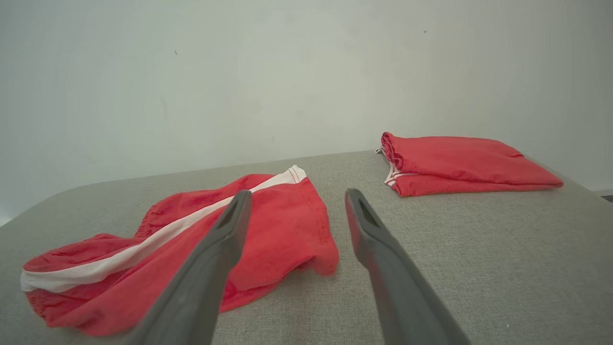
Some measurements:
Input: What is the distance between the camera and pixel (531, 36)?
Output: 49 cm
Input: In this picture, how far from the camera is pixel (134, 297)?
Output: 19 cm
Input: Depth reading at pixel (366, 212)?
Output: 10 cm
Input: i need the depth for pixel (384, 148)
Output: 44 cm
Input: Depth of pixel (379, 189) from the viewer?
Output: 34 cm
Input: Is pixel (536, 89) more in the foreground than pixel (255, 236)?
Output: no
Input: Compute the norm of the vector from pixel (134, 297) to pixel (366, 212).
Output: 21 cm
